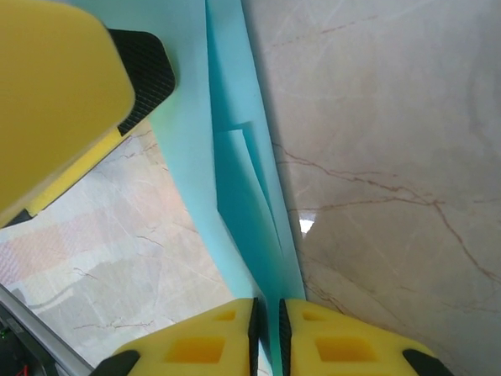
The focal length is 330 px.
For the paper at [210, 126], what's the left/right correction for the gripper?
Left by 0.016 m.
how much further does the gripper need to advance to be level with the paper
0.020 m.
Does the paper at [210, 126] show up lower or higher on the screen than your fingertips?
Higher.
